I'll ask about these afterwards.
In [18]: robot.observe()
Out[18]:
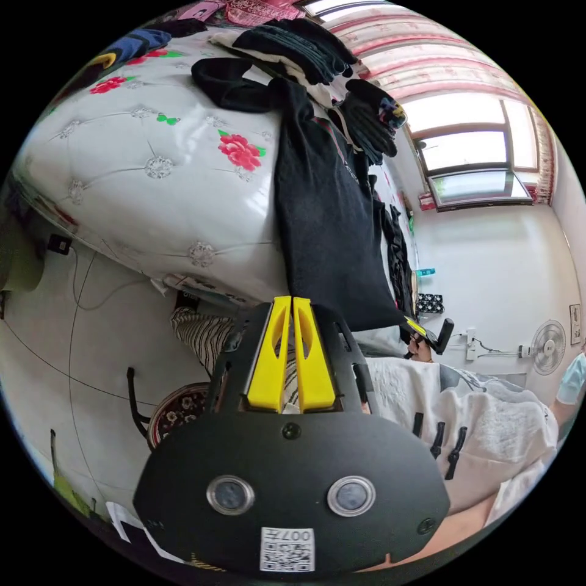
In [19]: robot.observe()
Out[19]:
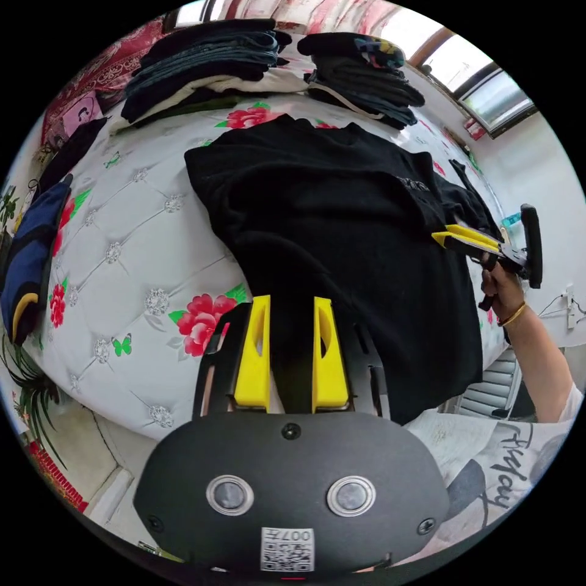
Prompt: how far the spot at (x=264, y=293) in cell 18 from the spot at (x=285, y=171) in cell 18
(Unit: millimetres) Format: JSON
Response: {"answer_mm": 190}

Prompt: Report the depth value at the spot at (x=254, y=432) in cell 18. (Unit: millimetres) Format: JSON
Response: {"answer_mm": 45}

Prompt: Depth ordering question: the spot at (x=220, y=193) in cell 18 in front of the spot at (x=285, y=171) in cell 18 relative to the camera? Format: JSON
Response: {"answer": true}

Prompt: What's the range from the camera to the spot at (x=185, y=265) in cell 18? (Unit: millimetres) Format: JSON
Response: {"answer_mm": 163}

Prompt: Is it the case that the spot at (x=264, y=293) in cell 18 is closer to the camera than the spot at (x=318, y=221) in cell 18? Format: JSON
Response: {"answer": true}

